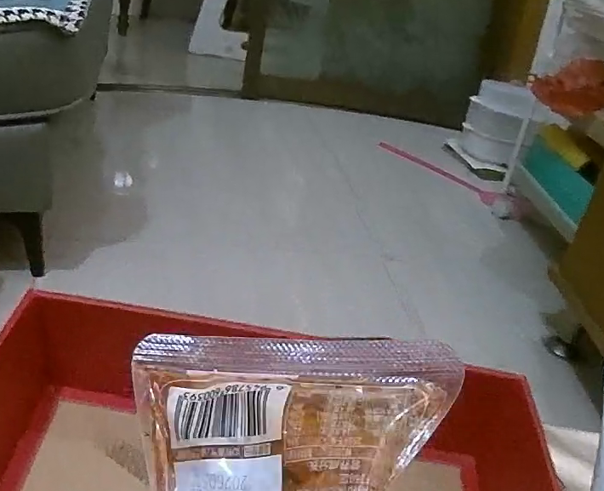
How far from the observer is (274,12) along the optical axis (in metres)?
1.766

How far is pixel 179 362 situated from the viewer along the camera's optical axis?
0.163 meters

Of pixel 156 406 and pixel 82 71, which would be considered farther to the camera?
pixel 82 71

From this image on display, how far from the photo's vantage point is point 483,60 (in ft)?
5.995

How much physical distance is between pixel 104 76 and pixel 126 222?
916 millimetres

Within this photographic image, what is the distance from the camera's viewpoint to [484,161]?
161.3 centimetres

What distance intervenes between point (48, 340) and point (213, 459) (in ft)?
0.734

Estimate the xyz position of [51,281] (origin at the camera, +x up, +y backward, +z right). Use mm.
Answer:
(-42, -887, -368)

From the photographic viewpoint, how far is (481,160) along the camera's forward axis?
161.4 centimetres

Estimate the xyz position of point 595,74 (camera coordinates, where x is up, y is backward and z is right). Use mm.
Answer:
(336, -1046, 528)

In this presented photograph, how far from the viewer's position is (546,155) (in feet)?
3.942

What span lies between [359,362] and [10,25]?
0.679 metres

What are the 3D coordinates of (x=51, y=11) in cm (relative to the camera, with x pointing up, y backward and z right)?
(29.1, -67.7, -28.2)

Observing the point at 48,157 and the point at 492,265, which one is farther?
the point at 492,265

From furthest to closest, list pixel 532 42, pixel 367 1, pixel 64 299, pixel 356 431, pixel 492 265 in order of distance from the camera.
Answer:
pixel 367 1 > pixel 532 42 > pixel 492 265 > pixel 64 299 > pixel 356 431

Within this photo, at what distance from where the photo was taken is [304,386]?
15.0cm

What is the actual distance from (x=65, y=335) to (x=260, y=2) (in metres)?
1.585

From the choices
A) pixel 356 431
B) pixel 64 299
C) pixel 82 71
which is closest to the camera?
pixel 356 431

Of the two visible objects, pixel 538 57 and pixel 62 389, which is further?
pixel 538 57

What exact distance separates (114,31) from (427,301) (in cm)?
188.1

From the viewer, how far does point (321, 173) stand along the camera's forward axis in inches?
55.04

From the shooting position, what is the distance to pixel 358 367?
0.515 ft

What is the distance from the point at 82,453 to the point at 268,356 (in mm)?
199
